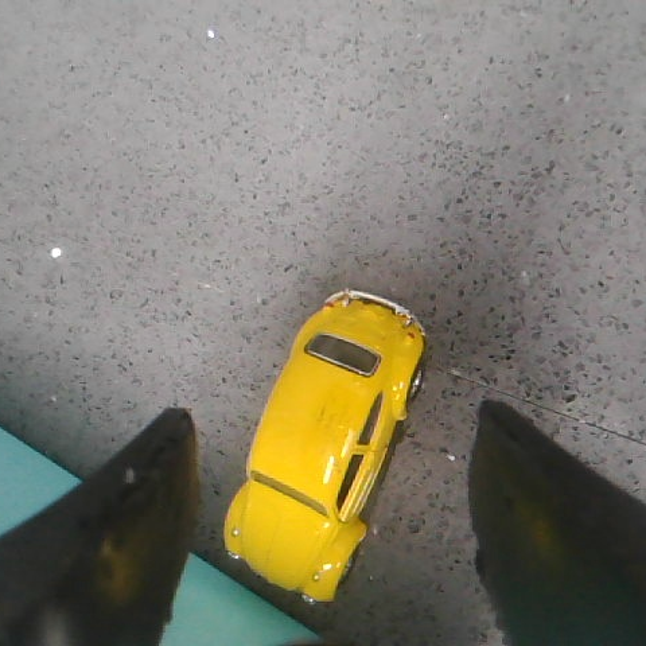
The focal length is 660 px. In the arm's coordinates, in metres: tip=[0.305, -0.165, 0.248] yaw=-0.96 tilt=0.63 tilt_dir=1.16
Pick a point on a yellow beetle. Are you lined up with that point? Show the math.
Yellow beetle: at (351, 373)
Going straight down, the gripper lands at: (448, 450)
Gap right in the picture ~ -0.027 m
Gap up in the picture ~ 0.026 m
Picture right, in the arm's axes = (cos(yaw), sin(yaw)) = (cos(-0.96), sin(-0.96)) = (0.574, -0.819)
Picture up, in the arm's axes = (-sin(yaw), cos(yaw)) = (0.819, 0.574)
Move = gap right * picture right + gap up * picture up = -0.027 * (0.574, -0.819) + 0.026 * (0.819, 0.574) = (0.006, 0.037) m
New position = tip + move = (0.305, -0.165) + (0.006, 0.037) = (0.311, -0.128) m
Distance to move = sqrt(0.006**2 + 0.037**2) = 0.037 m
Lined up (within 0.02 m)? 0.037 >= 0.02, so no
